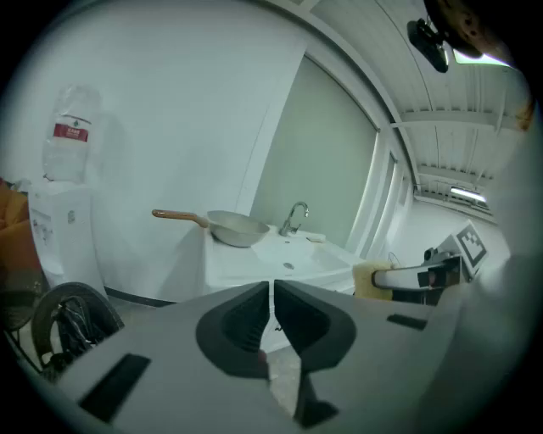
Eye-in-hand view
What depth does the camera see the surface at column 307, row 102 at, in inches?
It's about 34 in away.
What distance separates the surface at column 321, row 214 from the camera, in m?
Estimated at 1.30 m.
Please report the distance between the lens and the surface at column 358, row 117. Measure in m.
Estimated at 1.21 m.
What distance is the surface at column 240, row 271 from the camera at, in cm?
That's 37 cm.
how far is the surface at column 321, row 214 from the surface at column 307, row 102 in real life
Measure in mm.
Best guess: 1080 mm.
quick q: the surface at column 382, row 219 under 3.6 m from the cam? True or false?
True.
